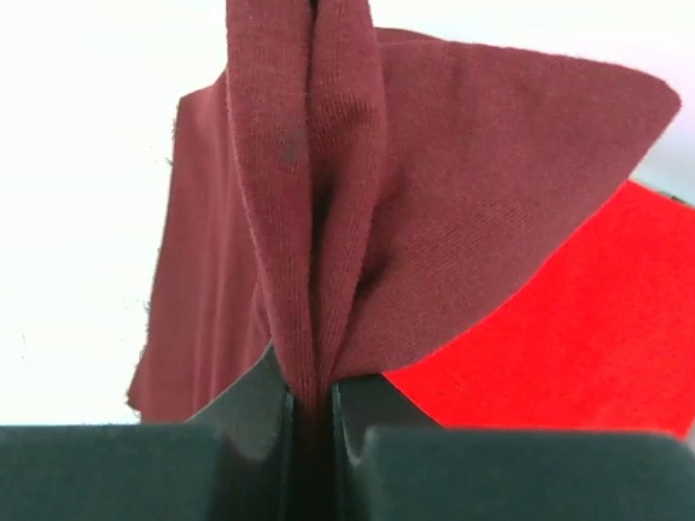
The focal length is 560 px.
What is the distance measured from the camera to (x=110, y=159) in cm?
30.5

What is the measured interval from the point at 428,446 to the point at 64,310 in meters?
0.307

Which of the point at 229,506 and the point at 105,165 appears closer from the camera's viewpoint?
the point at 229,506

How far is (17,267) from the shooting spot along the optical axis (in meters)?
0.290

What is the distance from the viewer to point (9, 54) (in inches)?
11.50

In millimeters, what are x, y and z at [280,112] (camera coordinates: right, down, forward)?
(-12, -26, 96)

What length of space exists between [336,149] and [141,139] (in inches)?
9.52

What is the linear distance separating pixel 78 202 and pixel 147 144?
0.162 feet

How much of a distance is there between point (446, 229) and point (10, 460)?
89 mm

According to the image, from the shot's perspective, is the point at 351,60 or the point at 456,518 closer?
the point at 456,518

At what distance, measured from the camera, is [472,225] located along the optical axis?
11.1cm

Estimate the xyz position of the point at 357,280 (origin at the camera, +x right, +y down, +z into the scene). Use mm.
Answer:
(2, 4, 103)

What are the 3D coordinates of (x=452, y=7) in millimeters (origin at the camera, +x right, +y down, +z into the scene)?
(51, -124, 274)

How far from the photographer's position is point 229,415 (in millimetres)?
82

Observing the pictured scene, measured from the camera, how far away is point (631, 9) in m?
0.246

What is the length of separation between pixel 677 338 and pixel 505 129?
0.261m

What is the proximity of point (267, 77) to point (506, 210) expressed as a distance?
0.176 feet

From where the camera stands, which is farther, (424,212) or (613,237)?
(613,237)

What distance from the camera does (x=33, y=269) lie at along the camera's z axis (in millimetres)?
292

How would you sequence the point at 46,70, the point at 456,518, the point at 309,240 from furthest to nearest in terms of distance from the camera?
the point at 46,70
the point at 309,240
the point at 456,518

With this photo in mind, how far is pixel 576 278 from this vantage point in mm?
307

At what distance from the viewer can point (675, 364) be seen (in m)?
0.321

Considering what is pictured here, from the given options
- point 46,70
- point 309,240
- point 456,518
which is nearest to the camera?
point 456,518
